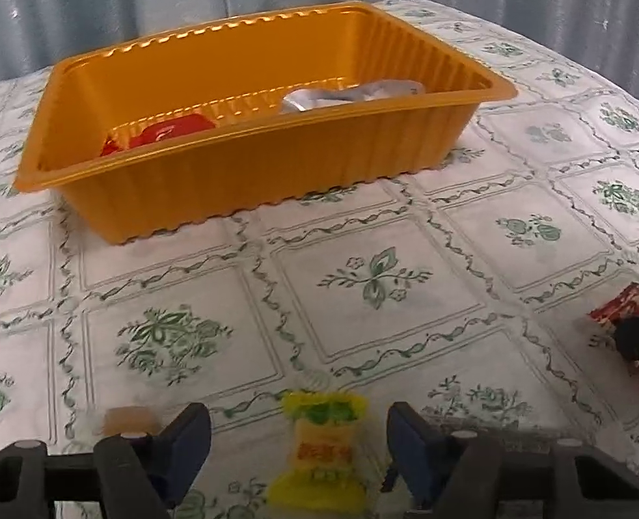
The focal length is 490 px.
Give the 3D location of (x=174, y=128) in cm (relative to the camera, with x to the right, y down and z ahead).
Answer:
(-9.4, -8.6, 29.9)

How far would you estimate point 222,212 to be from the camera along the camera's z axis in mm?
268

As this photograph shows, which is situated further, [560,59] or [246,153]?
[560,59]

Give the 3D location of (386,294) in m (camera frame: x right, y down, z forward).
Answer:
(0.031, 0.016, 0.227)

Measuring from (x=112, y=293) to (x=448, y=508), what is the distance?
208 millimetres

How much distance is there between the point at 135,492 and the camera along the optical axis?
7.1 cm

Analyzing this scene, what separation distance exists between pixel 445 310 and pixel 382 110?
0.329ft

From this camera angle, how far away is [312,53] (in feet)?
1.29

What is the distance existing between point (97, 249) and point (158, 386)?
106mm

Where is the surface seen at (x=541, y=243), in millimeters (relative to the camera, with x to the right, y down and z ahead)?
(124, -10, 252)

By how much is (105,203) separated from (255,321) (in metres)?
0.10

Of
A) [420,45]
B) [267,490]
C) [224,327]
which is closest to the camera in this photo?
[267,490]

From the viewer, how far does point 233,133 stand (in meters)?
0.21

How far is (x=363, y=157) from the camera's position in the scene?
270 mm

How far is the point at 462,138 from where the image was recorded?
33.7cm

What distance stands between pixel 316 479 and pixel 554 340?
127 mm

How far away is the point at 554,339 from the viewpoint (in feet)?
0.67

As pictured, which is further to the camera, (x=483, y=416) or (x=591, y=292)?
(x=591, y=292)

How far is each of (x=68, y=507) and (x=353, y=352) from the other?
5.24 inches

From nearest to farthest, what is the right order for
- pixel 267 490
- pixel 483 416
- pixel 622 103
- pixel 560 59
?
1. pixel 267 490
2. pixel 483 416
3. pixel 622 103
4. pixel 560 59

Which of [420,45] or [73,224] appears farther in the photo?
[420,45]

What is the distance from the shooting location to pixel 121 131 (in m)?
0.36

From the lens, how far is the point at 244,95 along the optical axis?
0.39 metres
